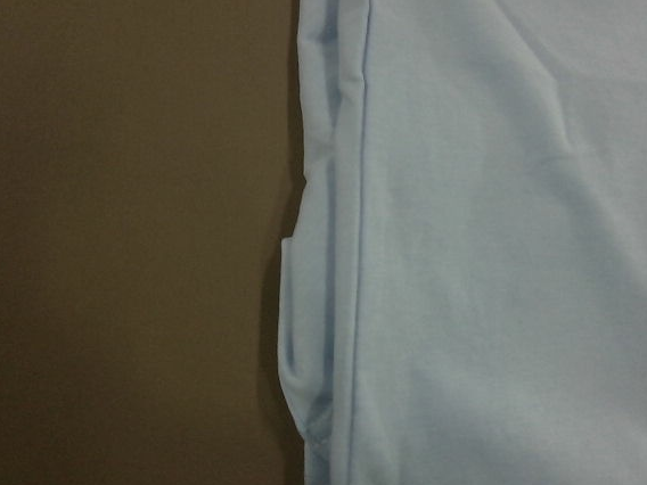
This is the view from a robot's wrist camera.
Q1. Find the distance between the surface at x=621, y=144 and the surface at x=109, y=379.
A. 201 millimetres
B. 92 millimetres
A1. A

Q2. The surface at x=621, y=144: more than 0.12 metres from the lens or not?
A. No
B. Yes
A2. B

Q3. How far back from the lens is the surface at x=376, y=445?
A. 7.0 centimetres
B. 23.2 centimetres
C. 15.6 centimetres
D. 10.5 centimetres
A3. C

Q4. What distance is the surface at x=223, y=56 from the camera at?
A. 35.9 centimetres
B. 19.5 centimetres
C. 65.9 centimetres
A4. B

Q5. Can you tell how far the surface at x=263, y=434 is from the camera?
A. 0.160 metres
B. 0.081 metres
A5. A

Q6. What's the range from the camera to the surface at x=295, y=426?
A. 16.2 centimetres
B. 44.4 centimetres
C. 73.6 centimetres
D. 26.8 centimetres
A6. A

